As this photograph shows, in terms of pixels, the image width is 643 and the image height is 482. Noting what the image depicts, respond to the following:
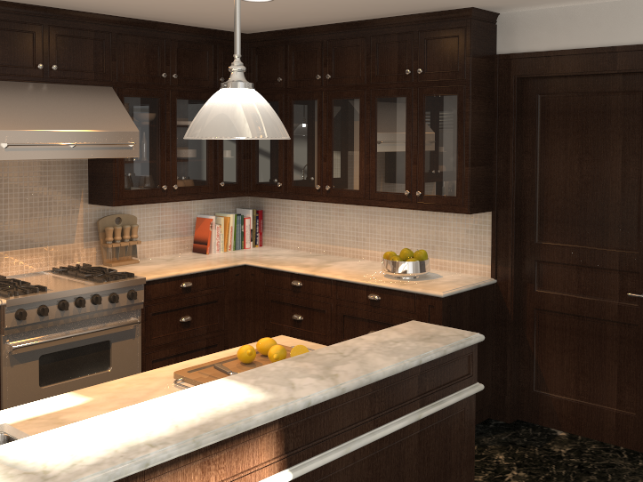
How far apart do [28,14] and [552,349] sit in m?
3.80

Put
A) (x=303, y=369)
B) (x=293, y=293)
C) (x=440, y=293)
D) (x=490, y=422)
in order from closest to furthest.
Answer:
(x=303, y=369) < (x=440, y=293) < (x=490, y=422) < (x=293, y=293)

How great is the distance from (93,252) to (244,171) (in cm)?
128

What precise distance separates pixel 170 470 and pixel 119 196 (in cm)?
356

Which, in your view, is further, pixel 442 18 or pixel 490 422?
pixel 490 422

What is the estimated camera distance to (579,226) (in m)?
4.74

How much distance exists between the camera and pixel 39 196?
16.8 ft

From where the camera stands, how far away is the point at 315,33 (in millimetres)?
5465

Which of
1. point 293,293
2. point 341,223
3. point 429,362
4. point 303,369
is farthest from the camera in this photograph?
point 341,223

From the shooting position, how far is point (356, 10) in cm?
474

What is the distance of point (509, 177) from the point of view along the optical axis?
16.1 feet

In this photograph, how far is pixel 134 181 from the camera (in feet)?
17.4

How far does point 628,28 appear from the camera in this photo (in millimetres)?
4311

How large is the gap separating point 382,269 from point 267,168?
140cm

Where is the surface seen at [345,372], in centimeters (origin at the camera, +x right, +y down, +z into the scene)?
(7, 40, 246)

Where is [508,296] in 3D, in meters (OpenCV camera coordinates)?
(1.18, 0.35, 5.00)

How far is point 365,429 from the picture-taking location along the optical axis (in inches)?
97.2

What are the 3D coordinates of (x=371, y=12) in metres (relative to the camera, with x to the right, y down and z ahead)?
(0.31, -1.43, 4.80)

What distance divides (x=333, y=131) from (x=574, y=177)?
1667 millimetres

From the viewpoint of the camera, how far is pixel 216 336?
18.4ft

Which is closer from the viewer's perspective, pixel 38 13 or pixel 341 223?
pixel 38 13

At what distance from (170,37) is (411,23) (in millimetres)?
1702

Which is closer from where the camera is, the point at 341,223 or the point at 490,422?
the point at 490,422
